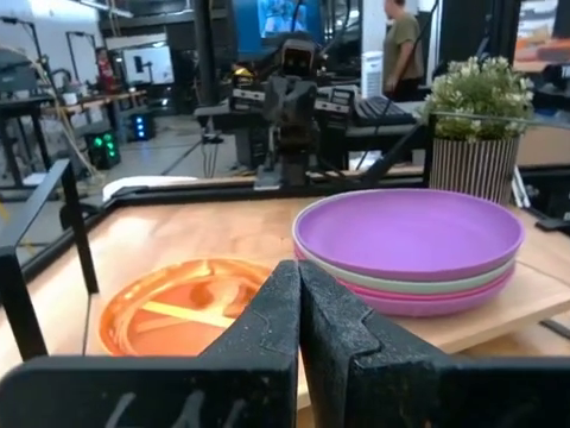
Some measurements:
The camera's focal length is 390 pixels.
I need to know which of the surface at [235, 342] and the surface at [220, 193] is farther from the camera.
the surface at [220, 193]

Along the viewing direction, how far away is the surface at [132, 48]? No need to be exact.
approximately 169 inches

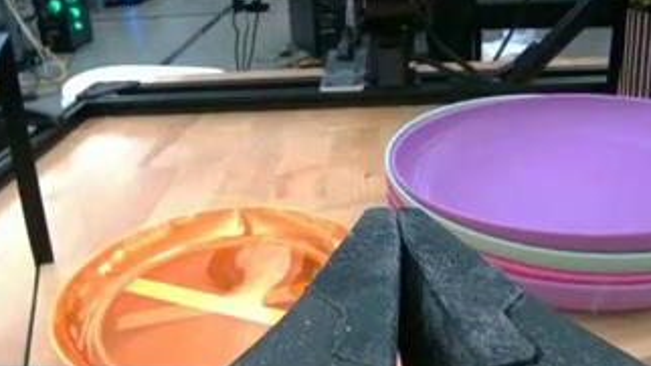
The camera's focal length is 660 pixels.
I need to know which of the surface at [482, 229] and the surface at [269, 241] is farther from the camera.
the surface at [269, 241]

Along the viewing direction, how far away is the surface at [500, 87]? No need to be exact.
approximately 29 inches

